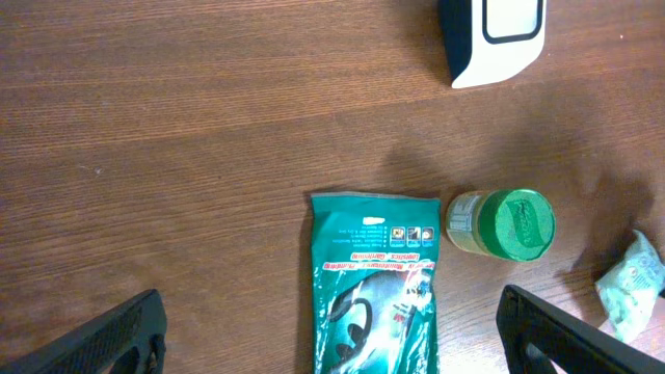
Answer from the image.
Relative to the jaws, the side-to-side position of the green-lidded jar is 14.9 centimeters to the right.
The packet at (375, 230) is located 24.9 centimeters from the end effector's fingertips.
Counting only the direction the gripper points, the green-lidded jar is ahead of the jaw tips by 18.5 centimeters.
